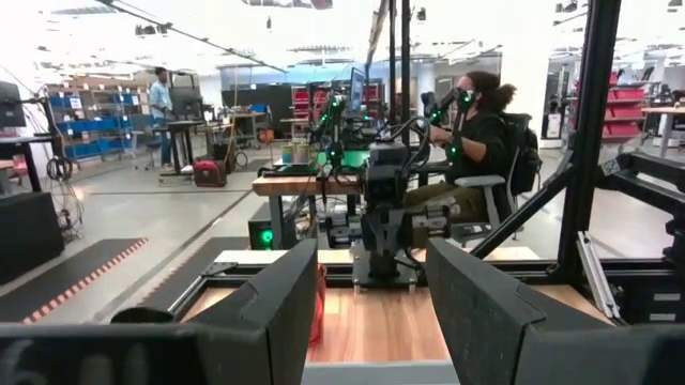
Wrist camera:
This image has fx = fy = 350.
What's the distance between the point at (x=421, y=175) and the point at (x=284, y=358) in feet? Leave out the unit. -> 6.7
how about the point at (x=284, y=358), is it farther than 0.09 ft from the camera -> yep
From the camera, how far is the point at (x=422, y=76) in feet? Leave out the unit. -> 16.5
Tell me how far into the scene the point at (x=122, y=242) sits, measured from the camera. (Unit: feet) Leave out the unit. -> 10.5
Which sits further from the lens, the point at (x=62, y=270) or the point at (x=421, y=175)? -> point at (x=62, y=270)
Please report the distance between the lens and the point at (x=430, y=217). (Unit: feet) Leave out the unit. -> 1.7
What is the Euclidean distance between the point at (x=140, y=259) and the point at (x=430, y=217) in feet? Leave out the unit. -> 9.8
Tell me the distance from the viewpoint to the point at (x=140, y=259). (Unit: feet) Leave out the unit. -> 9.3
